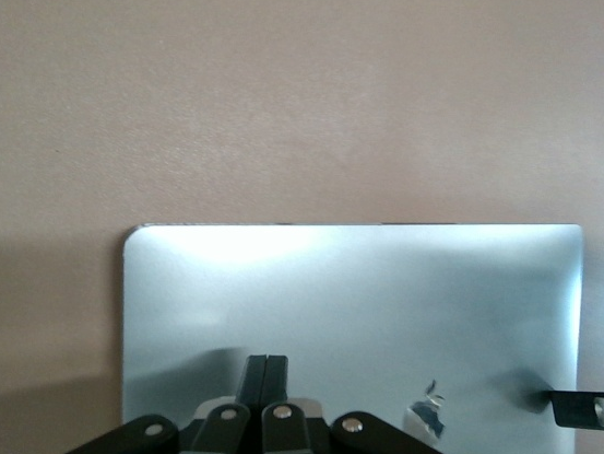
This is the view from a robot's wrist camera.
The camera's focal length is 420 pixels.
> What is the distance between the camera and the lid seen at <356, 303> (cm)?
21.5
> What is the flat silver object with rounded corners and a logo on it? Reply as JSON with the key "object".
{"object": "laptop"}
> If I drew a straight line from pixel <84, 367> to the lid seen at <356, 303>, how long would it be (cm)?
12.4
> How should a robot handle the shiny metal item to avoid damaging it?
Hold it gently by its edges with soft padding, so the metal doesn't get scratched or dented.
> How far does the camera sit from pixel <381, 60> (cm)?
22.0
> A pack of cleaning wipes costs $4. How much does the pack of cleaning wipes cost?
The pack of cleaning wipes costs $4.
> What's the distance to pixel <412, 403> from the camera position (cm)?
23.6
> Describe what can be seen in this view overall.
A silver Apple laptop with a shiny metal lid lies against a plain beige surface. Black gripper parts with visible screws reach in from the bottom edge, and another black piece shows at the right edge.
